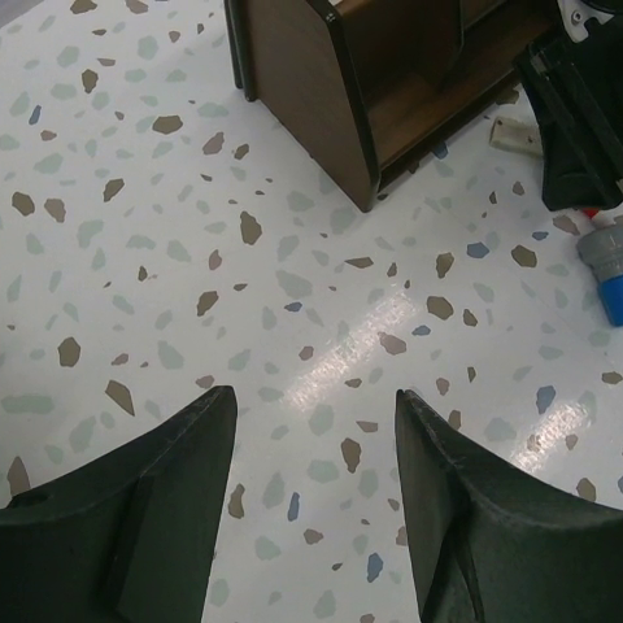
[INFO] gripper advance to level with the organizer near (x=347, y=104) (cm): 18.1
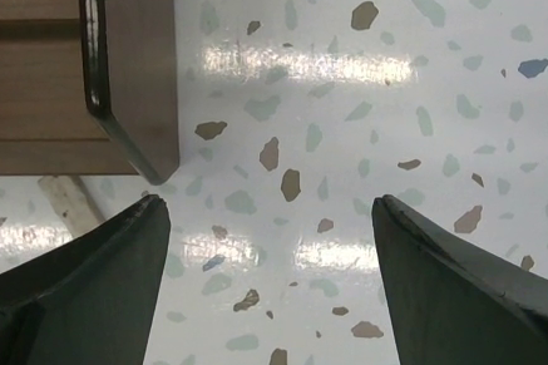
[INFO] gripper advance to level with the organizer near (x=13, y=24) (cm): 6.4
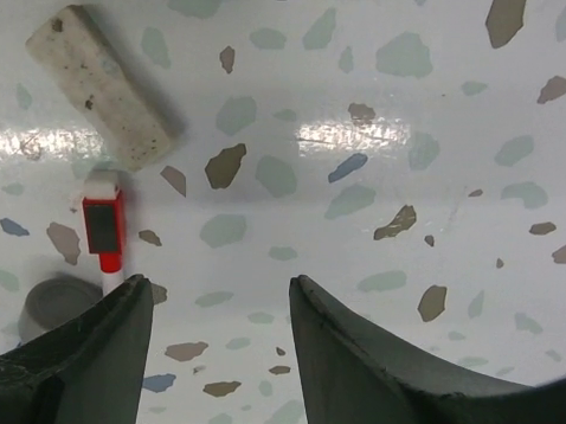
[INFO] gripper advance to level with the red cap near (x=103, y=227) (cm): 3.2
